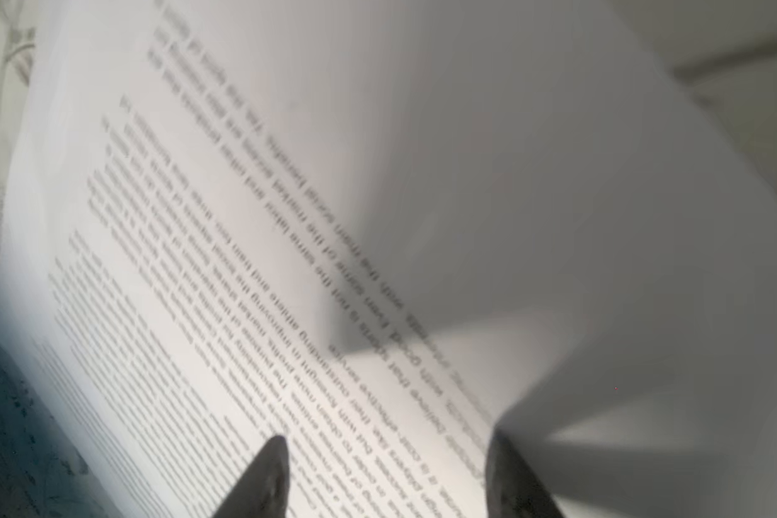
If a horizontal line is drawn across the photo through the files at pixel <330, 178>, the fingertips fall below it.
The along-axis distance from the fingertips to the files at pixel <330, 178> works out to 2.7 centimeters.
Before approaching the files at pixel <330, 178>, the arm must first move 1.2 centimeters left and 5.2 centimeters up.
